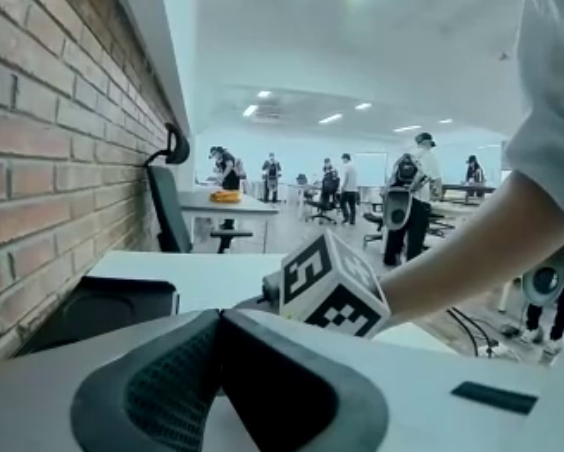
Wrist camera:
distance camera the point at (288, 33)
Roughly is fine.
~2.9 m.
distance camera the point at (92, 7)
Roughly is fine.
~0.3 m.
distance camera the point at (401, 87)
Roughly is fine.
~3.7 m.
distance camera the point at (368, 168)
Roughly is fine.
~5.4 m.
distance camera the point at (335, 321)
Roughly is fine.
~0.2 m.
distance camera the point at (292, 16)
Roughly is fine.
~2.8 m.
Estimate how far the point at (292, 16) lies from the point at (368, 168) in the physical scene. Roughly is fine.
~3.4 m.
